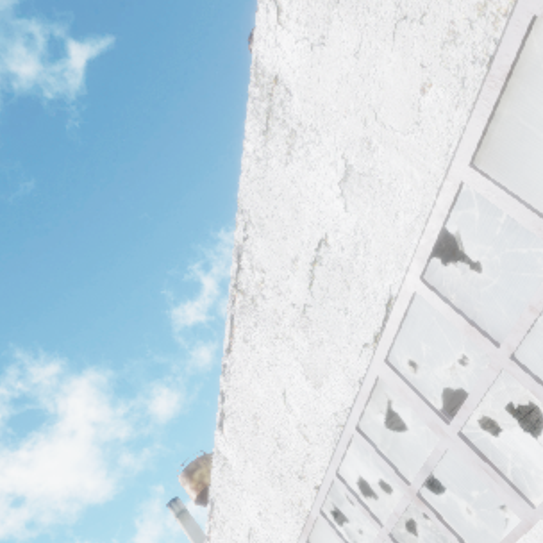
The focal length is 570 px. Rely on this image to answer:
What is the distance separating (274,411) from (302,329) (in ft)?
7.14

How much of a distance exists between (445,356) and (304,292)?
9154 millimetres

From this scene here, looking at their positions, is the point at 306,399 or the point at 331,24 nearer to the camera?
the point at 331,24

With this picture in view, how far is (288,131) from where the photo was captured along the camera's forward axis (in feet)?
21.5

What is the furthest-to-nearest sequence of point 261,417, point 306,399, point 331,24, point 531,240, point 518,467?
1. point 518,467
2. point 531,240
3. point 261,417
4. point 306,399
5. point 331,24

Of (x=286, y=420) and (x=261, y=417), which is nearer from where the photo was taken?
(x=286, y=420)

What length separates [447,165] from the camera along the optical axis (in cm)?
491

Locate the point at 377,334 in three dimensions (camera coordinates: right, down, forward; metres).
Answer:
(1.23, 0.74, 6.36)

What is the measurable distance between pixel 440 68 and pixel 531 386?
2.80 m

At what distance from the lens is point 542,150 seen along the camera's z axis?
34.4 ft

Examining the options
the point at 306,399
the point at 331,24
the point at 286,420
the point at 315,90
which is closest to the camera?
the point at 331,24

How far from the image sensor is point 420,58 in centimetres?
484

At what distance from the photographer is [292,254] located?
7.26 m

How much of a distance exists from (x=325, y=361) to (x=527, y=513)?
3.07 metres

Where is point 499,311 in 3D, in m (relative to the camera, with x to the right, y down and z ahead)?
(6.46, 1.18, 15.58)

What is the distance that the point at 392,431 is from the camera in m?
16.6

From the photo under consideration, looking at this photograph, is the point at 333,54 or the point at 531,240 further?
the point at 531,240

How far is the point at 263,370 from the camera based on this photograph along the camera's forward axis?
8.95m

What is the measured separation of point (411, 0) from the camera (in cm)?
476

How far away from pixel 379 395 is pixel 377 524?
19.9 ft

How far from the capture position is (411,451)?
66.5 feet

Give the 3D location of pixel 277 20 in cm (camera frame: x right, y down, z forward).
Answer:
(10, -244, 614)

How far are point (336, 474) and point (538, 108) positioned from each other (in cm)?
668
